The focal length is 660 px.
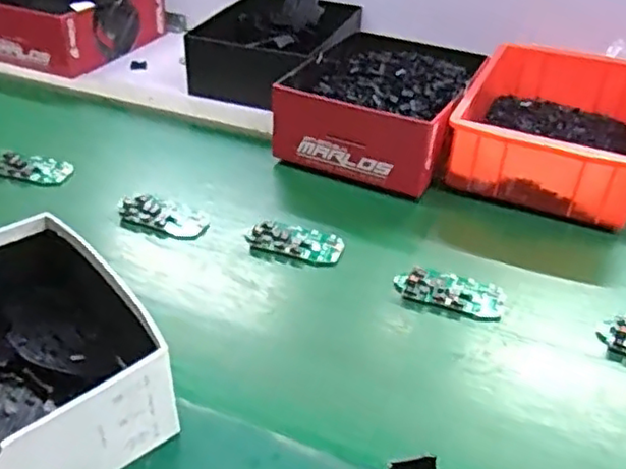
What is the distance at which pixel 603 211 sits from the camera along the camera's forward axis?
0.675m

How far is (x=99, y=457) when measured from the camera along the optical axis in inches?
16.63

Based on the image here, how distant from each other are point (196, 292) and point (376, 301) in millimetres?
162

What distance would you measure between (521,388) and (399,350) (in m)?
0.101

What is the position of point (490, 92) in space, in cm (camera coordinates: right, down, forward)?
(24.3, -19.6, 90.7)

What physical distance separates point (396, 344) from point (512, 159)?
10.07 inches

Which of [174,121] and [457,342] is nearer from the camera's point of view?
[457,342]

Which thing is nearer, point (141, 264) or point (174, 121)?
point (141, 264)

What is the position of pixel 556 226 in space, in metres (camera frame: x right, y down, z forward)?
(0.257, -0.009, 0.697)

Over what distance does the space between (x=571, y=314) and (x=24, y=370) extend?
0.451 m

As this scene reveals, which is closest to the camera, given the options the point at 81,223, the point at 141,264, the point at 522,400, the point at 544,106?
the point at 522,400

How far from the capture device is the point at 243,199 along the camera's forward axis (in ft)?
2.408

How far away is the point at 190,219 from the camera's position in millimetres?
684

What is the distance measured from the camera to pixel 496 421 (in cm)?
49.4

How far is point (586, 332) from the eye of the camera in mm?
574

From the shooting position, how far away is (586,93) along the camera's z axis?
883mm

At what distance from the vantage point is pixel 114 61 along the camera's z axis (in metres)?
1.001

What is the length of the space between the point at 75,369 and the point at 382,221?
0.347 m

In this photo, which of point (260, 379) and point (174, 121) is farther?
point (174, 121)

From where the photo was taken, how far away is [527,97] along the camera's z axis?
0.909 metres

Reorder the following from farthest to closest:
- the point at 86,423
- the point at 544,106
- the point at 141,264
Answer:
the point at 544,106 → the point at 141,264 → the point at 86,423

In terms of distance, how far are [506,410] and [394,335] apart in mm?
112

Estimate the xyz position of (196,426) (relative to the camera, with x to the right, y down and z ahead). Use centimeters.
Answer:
(-8.3, 13.8, 47.4)
